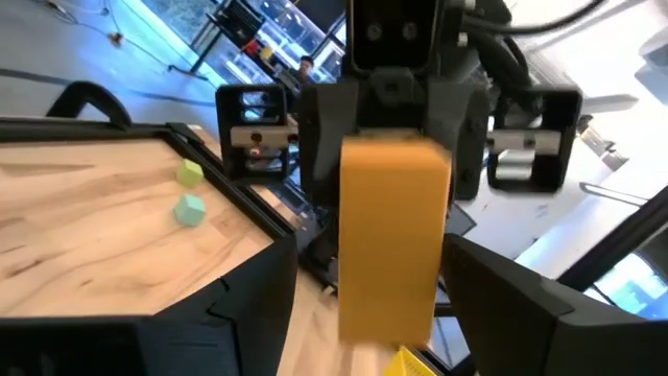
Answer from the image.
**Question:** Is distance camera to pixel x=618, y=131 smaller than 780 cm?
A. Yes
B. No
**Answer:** A.

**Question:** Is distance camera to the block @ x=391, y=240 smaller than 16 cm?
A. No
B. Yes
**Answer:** B.

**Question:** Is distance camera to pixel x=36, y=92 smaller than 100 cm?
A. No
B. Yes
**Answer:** A.

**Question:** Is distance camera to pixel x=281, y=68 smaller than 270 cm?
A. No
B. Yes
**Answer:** A.

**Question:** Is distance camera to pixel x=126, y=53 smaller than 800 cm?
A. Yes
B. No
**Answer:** A.

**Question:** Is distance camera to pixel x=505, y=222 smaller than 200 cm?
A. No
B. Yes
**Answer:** A.

